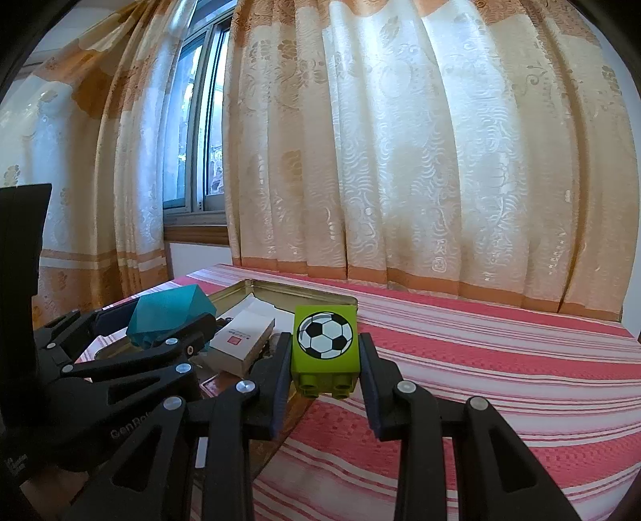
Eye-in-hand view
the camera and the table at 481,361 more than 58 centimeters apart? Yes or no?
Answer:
no
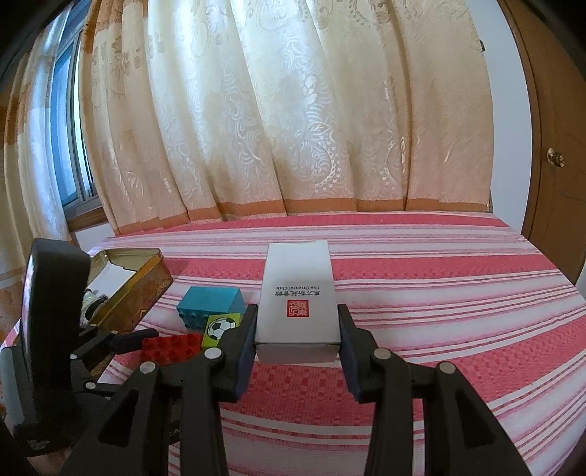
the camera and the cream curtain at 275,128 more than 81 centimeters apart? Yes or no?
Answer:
no
